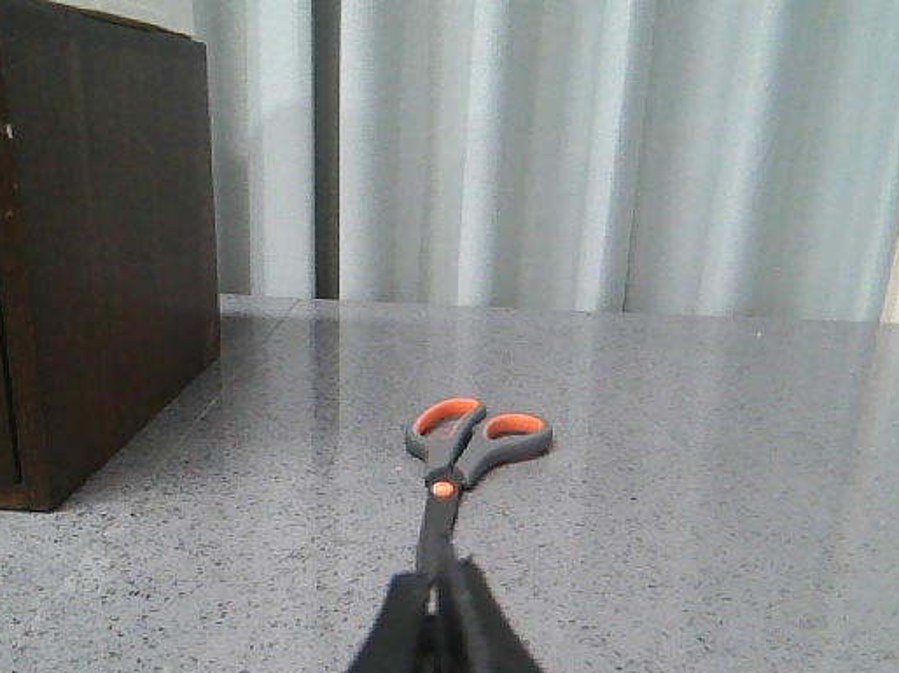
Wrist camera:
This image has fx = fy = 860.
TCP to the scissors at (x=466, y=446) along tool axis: 32 cm.
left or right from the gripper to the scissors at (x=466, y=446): Right.
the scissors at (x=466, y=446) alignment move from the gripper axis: 2 cm to the right, 11 cm down.
